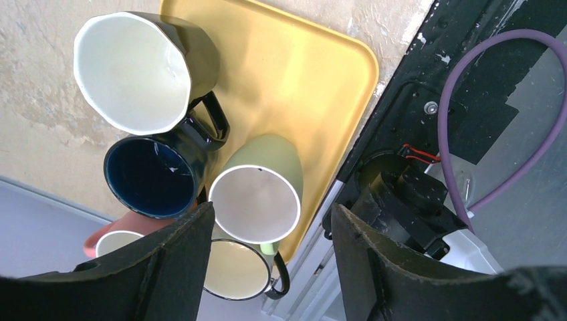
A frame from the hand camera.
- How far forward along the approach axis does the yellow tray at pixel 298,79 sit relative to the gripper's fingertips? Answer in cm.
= 18.0
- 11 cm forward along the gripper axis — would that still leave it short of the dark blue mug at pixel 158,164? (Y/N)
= Y
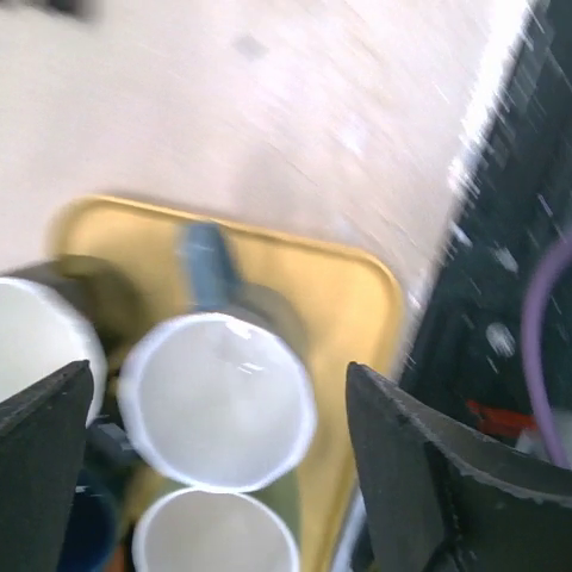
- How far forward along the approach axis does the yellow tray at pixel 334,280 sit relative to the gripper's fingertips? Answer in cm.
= 13.5
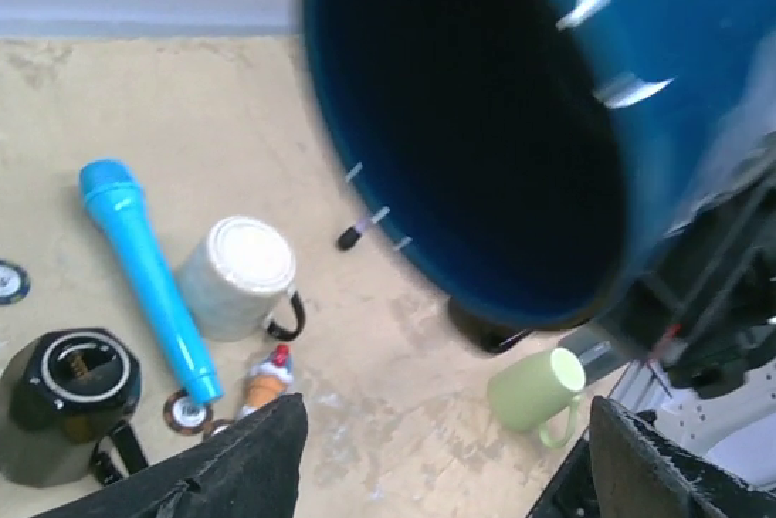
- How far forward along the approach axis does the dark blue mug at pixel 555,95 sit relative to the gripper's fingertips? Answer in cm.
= 6.6
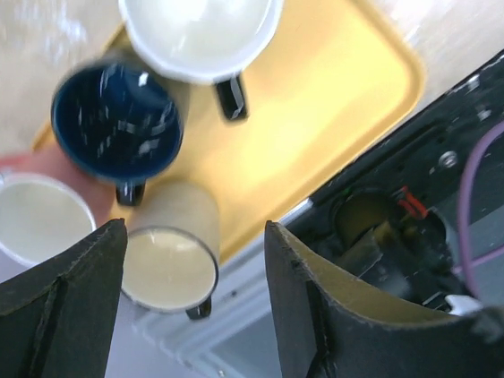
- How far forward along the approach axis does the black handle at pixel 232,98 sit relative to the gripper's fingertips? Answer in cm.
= 10.7
